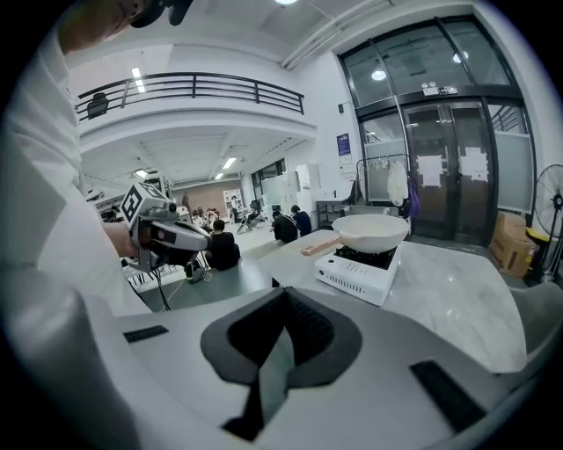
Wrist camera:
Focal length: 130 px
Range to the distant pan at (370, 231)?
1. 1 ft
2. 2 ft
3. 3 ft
2
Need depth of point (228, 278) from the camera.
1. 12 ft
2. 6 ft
2
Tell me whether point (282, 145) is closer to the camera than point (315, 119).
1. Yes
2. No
2
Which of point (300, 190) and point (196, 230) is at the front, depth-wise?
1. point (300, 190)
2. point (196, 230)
2
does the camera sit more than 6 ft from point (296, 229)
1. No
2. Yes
2
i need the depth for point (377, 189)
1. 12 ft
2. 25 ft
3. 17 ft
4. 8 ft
4
